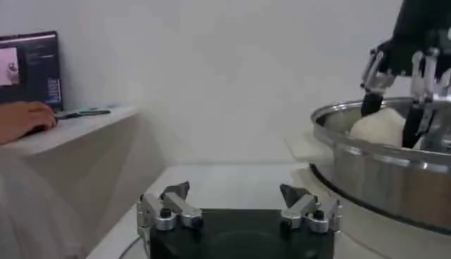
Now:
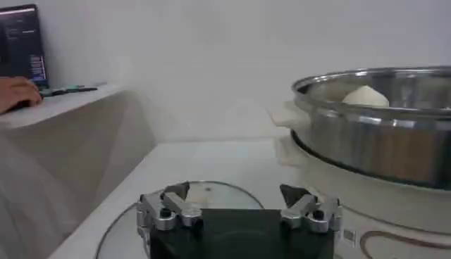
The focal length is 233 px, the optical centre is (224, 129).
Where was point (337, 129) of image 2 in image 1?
[364, 168]
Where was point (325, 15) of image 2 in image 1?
[338, 40]
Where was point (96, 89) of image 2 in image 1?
[110, 111]
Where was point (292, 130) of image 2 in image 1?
[311, 162]
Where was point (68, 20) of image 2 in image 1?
[85, 45]
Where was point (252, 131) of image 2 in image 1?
[264, 155]
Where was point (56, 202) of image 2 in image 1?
[64, 223]
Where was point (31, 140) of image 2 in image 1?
[43, 160]
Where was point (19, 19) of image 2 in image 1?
[39, 45]
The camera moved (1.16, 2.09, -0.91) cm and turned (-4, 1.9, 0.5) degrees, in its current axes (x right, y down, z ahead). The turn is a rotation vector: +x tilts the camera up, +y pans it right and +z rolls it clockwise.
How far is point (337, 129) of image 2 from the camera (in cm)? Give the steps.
Match in image 1: (364, 168)
Lens distortion: small
With the camera's turn undone = (364, 168) rotated by (4, -1.9, -0.5) degrees = (353, 150)
Parallax in y = 150 − 129 = 21 px
Pixels from centre = 150 − 129 = 21 px
Depth = (focal length × move down − pixels from centre × move ahead) / parallax = (233 × 2.09 − 21 × (-0.91)) / 21 = (486.97 − (-19.11)) / 21 = 506.08 / 21 = 24.1 cm
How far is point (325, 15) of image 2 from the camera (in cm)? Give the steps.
Match in image 1: (338, 40)
Lens distortion: small
With the camera's turn undone = (338, 40) rotated by (4, -1.9, -0.5) degrees = (331, 21)
Parallax in x = 331 − 325 = 6 px, too small to triangulate
Estimated depth ≈ 59.8 cm
